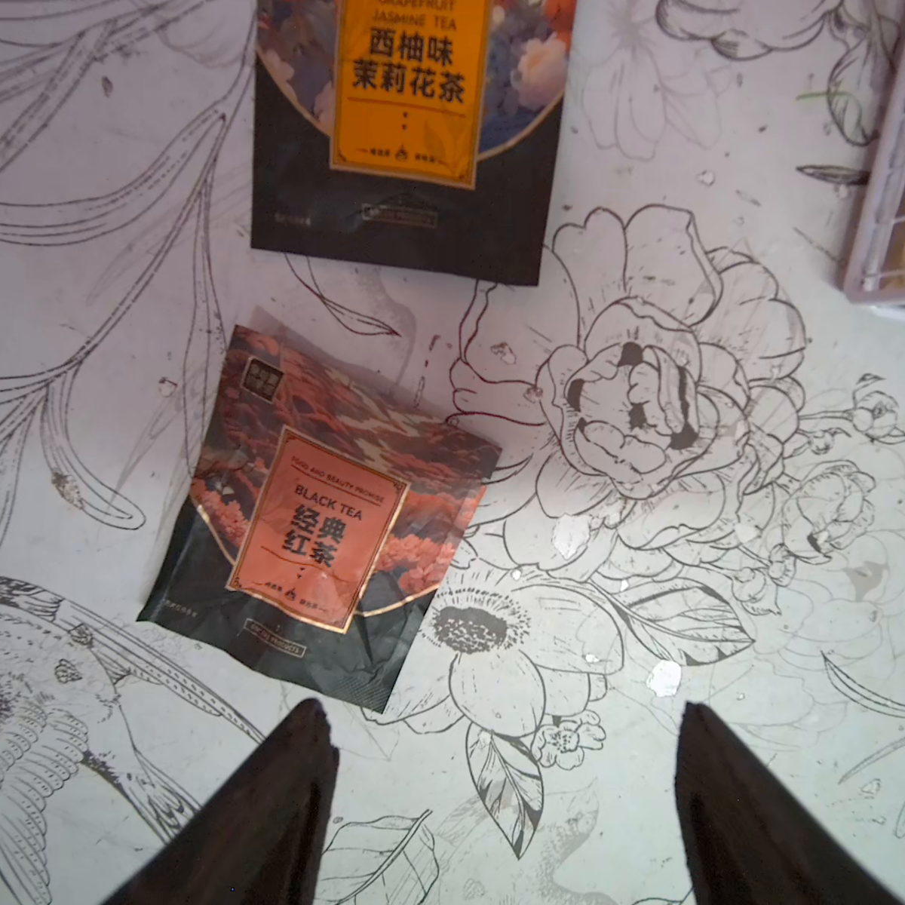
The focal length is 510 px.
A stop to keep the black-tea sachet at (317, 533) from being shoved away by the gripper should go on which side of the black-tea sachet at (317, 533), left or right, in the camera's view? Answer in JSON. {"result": "left"}
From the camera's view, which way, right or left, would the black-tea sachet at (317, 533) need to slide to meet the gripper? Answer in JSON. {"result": "right"}
